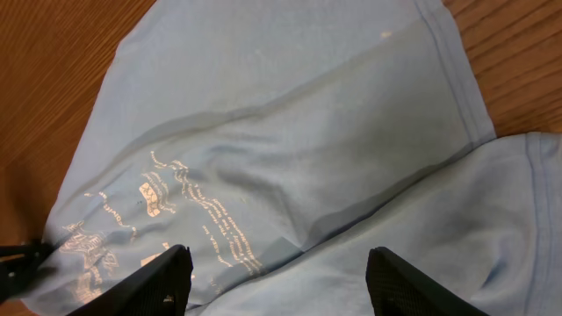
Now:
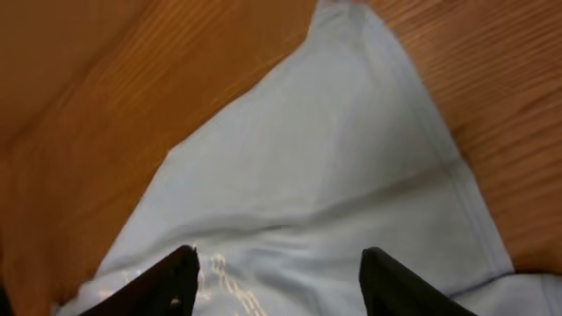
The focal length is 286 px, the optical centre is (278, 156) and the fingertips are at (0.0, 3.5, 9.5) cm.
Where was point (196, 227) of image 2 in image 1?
[153, 136]
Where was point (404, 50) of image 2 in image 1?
out of view
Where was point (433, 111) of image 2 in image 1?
out of view
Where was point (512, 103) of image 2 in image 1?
out of view
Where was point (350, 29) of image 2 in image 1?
out of view
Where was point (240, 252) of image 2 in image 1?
[200, 152]
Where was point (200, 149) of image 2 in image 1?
[151, 40]
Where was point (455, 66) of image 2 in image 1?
out of view
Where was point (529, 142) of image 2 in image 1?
out of view
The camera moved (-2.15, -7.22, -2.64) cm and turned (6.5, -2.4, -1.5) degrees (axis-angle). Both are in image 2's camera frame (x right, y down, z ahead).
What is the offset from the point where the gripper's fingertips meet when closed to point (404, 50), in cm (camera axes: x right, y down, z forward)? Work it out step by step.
Same point in image 1: out of view, so can't triangulate
Estimated depth ≈ 21.8 cm
Right of the camera ≈ 9.7 cm
Down from the camera ≈ -8.2 cm
From the fingertips = (right, down, depth) - fingertips = (9.7, -8.2, 21.8) - (0.0, 3.5, 9.5) = (9.7, -11.7, 12.3) cm
Would the fingertips close on that exact spot? no
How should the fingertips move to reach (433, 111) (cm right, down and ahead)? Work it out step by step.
Same point in image 1: out of view, so can't triangulate
Estimated depth ≈ 21.5 cm
Right of the camera ≈ 11.8 cm
Down from the camera ≈ -3.5 cm
From the fingertips = (right, down, depth) - fingertips = (11.8, -3.5, 21.5) - (0.0, 3.5, 9.5) = (11.8, -7.0, 12.0) cm
Would the fingertips close on that exact spot? no
